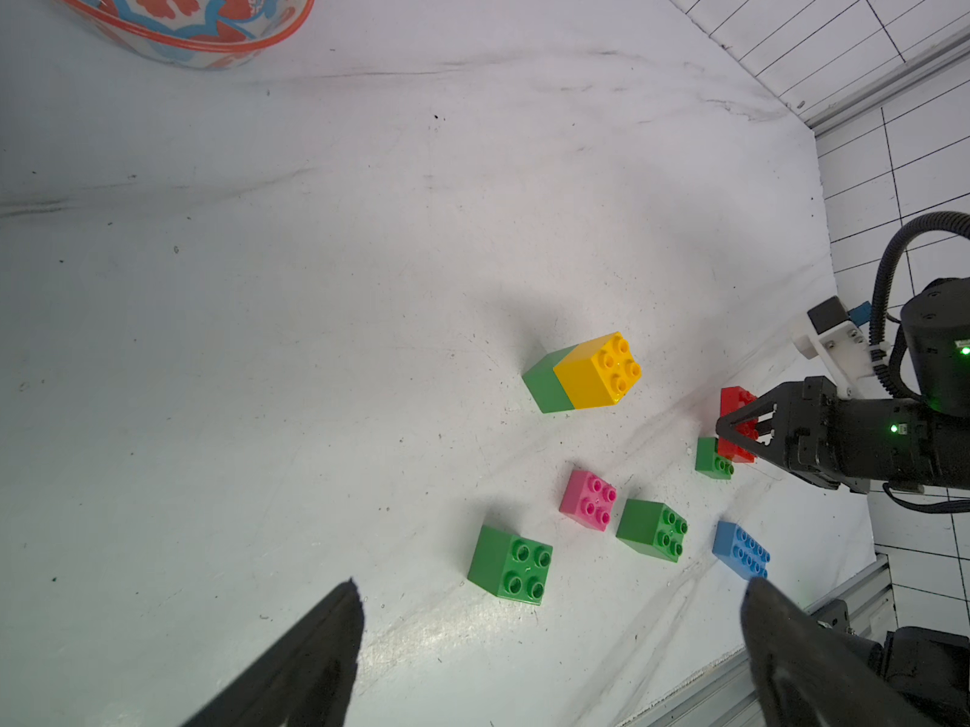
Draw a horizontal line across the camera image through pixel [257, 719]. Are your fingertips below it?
no

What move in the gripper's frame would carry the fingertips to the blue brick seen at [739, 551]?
19.6cm right, 23.8cm down, 21.2cm forward

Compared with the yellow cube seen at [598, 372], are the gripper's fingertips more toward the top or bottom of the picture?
bottom

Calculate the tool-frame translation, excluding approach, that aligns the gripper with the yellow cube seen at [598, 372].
3.7cm right, 2.4cm down

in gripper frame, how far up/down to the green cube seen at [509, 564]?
11.0cm down

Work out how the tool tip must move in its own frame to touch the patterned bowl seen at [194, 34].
16.9cm left, 13.4cm up, 18.7cm forward

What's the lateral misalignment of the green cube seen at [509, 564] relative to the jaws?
1.5cm left

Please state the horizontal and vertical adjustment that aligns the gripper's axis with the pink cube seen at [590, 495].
4.0cm right, 12.5cm down

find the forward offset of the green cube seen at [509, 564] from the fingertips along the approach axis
approx. 9.6cm

